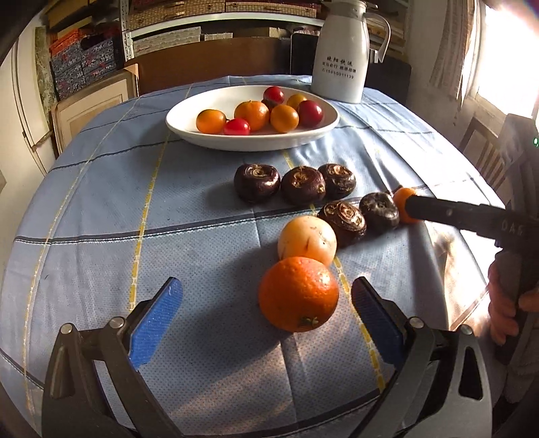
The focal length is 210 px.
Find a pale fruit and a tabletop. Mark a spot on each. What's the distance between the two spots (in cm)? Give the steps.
Pale fruit: pixel (307, 240), depth ~ 12.8 cm
Tabletop: pixel (101, 219), depth ~ 17.0 cm
Difference in the image plane ~ 20.3 cm
Depth difference = 17.0 - 12.8 = 4.2 cm
Distance = sqrt(difference in the image plane**2 + depth difference**2) = sqrt(20.3**2 + 4.2**2) = 20.7 cm
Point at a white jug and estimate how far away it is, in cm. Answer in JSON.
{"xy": [340, 57], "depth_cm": 34.5}
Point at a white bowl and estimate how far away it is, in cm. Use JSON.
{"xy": [202, 135], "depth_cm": 19.5}
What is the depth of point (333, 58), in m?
0.35
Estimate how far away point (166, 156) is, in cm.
24.0
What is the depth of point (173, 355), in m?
0.10
